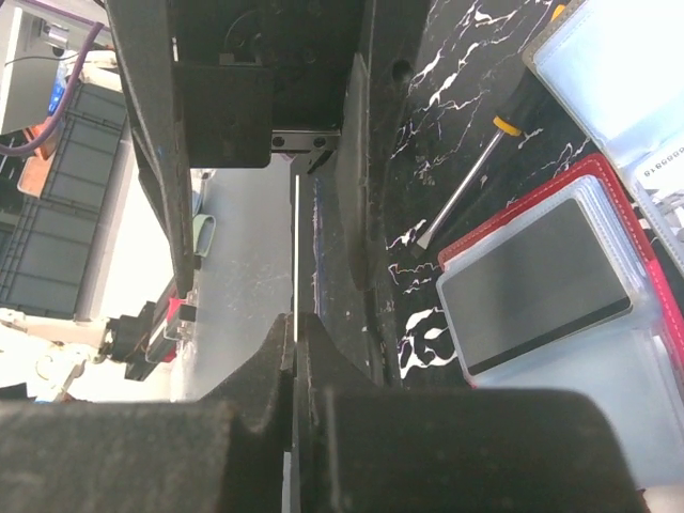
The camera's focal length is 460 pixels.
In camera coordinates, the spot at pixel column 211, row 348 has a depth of 698 millimeters.
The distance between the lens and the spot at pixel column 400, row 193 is 363 millimeters.
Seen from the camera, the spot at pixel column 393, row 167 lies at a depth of 380 millimeters.
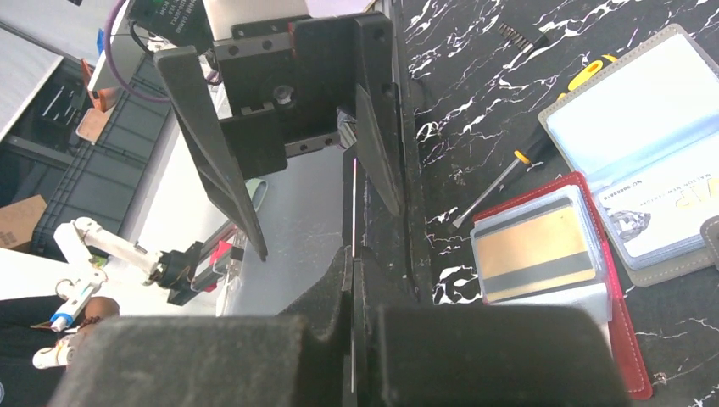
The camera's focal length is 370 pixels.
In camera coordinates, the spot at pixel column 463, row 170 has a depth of 399 millimeters.
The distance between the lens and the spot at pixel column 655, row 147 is 246 millimeters.
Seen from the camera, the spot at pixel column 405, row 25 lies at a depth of 631 millimeters.
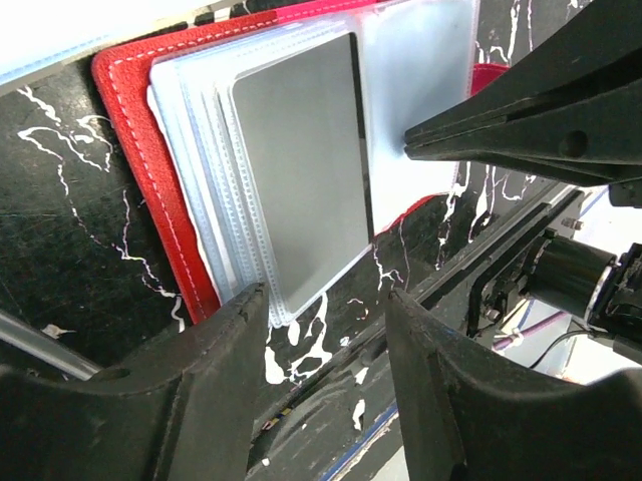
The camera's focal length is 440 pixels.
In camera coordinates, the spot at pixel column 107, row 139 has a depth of 114 millimeters.
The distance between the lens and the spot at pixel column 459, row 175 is 253 millimeters.
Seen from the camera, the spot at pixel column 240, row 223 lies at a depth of 133 millimeters.
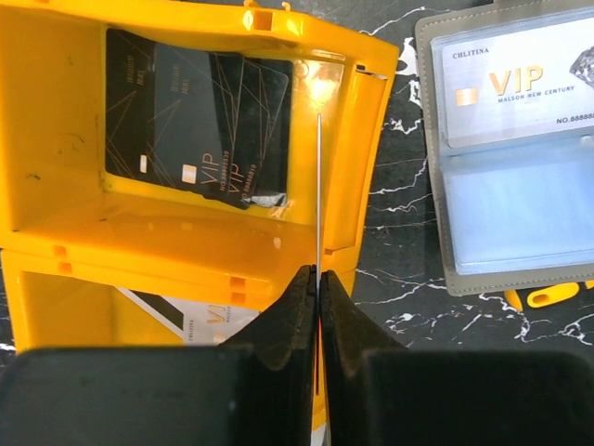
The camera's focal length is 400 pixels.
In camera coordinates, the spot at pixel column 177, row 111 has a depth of 242 millimeters.
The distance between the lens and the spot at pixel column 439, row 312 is 268 millimeters.
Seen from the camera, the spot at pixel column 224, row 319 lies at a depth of 286 millimeters.
